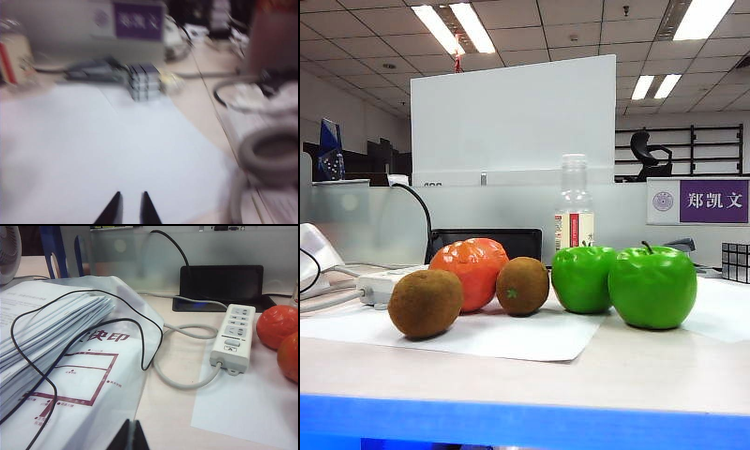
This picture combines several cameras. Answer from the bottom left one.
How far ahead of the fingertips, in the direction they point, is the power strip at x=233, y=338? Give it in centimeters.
24.6 cm.
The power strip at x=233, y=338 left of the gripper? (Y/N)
N
